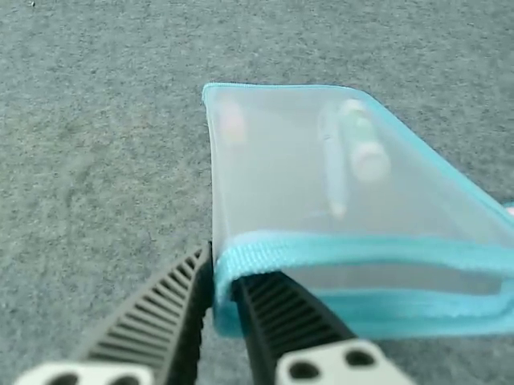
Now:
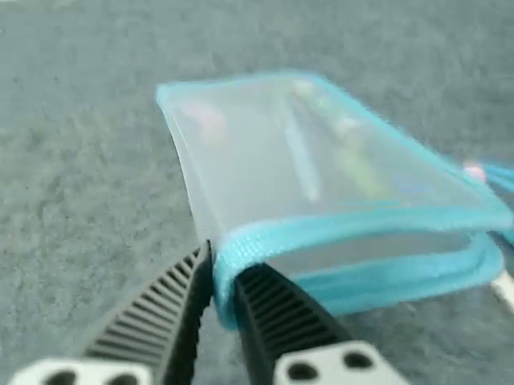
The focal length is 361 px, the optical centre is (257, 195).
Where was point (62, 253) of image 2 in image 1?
[87, 243]
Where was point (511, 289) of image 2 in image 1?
out of view
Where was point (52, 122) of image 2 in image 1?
[86, 113]
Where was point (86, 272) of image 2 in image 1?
[110, 263]
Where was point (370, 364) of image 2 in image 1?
on the gripper
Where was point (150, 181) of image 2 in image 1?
[179, 179]
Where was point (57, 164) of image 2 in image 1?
[88, 154]
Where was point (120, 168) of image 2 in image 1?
[150, 164]
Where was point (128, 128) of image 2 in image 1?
[161, 125]
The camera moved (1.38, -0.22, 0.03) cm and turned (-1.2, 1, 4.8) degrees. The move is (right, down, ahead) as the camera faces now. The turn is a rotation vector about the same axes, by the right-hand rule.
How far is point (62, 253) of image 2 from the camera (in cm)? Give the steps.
Same point in image 1: (87, 243)
Lens distortion: small
Without the rotation = (87, 243) rotated by (1.2, -1, -4.8) degrees = (84, 250)
Disparity in x = 84 - 62 = 22 px
Pixels from centre = 84 - 257 = -173 px
Depth = (focal length · move right - pixels from centre · move ahead) / disparity = (361 · 1.38 - (-173) · 0.03) / 22 = (498.18 - (-5.19)) / 22 = 503.37 / 22 = 22.9 cm
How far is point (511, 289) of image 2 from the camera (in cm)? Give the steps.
Same point in image 1: out of view, so can't triangulate
Depth ≈ 19.1 cm
